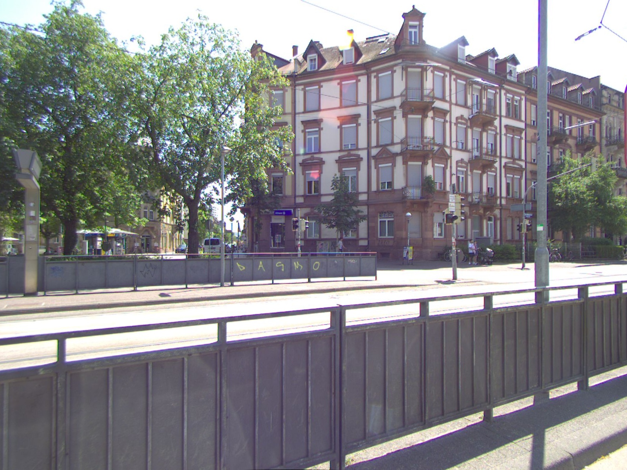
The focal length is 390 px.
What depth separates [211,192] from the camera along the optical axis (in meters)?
21.1

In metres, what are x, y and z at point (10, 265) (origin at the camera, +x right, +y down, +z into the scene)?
(-7.37, 0.71, 9.04)

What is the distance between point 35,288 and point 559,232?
46.2m

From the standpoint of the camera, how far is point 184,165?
65.4 feet

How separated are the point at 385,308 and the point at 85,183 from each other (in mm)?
17537

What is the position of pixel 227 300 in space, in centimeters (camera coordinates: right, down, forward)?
(-212, 156, 937)

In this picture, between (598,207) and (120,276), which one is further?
(598,207)

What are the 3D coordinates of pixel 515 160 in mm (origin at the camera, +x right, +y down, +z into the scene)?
(19127, -6780, 37744)

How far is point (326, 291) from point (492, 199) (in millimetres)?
29786

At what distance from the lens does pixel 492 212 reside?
36.0 metres

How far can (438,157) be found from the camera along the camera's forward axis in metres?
32.0

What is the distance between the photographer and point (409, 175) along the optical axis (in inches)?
1229

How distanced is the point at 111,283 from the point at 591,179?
38326 mm

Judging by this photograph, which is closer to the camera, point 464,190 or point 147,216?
point 464,190

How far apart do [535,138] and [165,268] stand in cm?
984

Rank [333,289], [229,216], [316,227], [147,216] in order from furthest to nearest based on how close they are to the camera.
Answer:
[147,216] → [316,227] → [229,216] → [333,289]

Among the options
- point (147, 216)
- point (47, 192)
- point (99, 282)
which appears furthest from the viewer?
point (147, 216)

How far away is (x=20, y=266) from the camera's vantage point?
9.15 meters

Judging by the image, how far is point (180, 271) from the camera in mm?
11220

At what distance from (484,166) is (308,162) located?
15.8 metres

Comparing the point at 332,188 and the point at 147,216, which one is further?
the point at 147,216

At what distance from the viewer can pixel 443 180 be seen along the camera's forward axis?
32.3 meters

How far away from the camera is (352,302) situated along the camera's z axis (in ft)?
30.5
